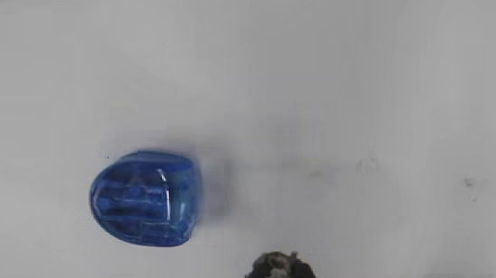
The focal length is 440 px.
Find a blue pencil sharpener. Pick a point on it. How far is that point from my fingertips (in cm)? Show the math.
Where the fingertips would meet: pixel (279, 276), depth ≈ 12.1 cm
Blue pencil sharpener: pixel (145, 198), depth ≈ 17.7 cm
Forward = object depth - fingertip depth = 17.7 - 12.1 = 5.6 cm
Right of the fingertips ≈ -5.4 cm
Down from the fingertips ≈ -2.0 cm
Total distance = √(forward² + right² + down²) = √(5.6² + (-5.4)² + (-2.0)²) = 8.0 cm
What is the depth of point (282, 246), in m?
0.20
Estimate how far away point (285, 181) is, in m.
0.19
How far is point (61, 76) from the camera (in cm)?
17.6
